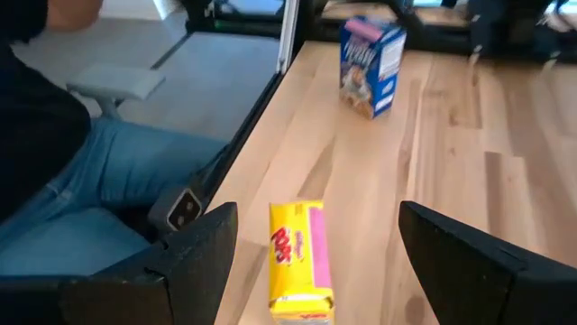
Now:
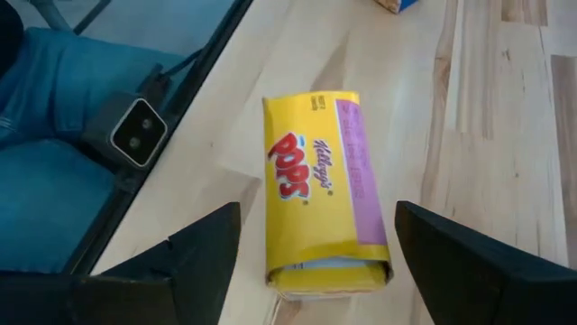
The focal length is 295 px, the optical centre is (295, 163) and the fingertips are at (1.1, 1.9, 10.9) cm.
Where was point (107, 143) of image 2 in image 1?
[165, 223]
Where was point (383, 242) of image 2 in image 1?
[329, 287]
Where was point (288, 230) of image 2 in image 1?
[280, 280]
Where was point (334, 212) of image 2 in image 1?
[303, 271]
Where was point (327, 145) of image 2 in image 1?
[302, 234]
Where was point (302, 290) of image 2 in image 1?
[287, 313]
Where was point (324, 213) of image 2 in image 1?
[298, 271]
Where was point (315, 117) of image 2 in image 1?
[296, 218]
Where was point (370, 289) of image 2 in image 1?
[324, 313]
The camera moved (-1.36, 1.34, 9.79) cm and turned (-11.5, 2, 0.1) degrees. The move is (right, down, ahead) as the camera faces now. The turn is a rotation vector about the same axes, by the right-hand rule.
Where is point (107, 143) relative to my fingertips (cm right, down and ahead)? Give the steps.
Same point in image 1: (165, 223)
Lens distortion: small
Corrected for the turn = (165, 223) rotated by (11.5, -2, -0.1) degrees = (155, 164)
Shift in x = 155 - 107 = 48 px
Pixels from centre = 155 - 295 = -140 px
Depth = (focal length * move right - pixels from centre * move ahead) / shift = (295 * (-1.36) - (-140) * 9.79) / 48 = (-401.2 - (-1370.6)) / 48 = 969.4 / 48 = 20.2 cm
Right of the camera = (x - centre x) * depth / focal length = (107 - 295) * 20.2 / 295 = -12.9 cm
Down from the camera = (y - centre y) * depth / focal length = (143 - 163) * 20.2 / 295 = -1.4 cm
Offset = (right, down, depth) - fingertips = (-12.9, -1.4, 20.2) - (1.1, 1.9, 10.9) = (-14.0, -3.3, 9.3) cm
Between the fingers? no
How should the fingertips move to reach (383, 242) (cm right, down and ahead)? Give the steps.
Same point in image 1: (329, 287)
Lens distortion: small
Corrected for the turn = (329, 287) rotated by (11.5, -2, -0.1) degrees = (317, 222)
Shift in x = 317 - 383 = -66 px
Pixels from centre = 317 - 295 = 22 px
Depth = (focal length * move right - pixels from centre * move ahead) / shift = (295 * (-1.36) - 22 * 9.79) / (-66) = (-401.2 - 215.38) / (-66) = -616.58 / (-66) = 9.3 cm
Right of the camera = (x - centre x) * depth / focal length = (383 - 295) * 9.3 / 295 = 2.8 cm
Down from the camera = (y - centre y) * depth / focal length = (242 - 163) * 9.3 / 295 = 2.5 cm
Offset = (right, down, depth) - fingertips = (2.8, 2.5, 9.3) - (1.1, 1.9, 10.9) = (1.7, 0.6, -1.6) cm
Between the fingers? yes
